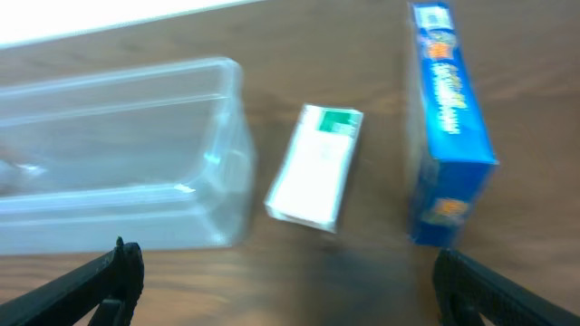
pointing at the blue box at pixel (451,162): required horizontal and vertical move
right 0.078 m, up 0.013 m
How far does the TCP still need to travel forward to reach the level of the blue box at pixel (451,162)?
0.055 m
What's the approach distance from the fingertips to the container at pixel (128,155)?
0.229 m
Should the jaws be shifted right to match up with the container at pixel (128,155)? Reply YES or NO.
NO
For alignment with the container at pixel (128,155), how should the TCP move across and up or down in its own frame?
left 0.180 m, down 0.058 m
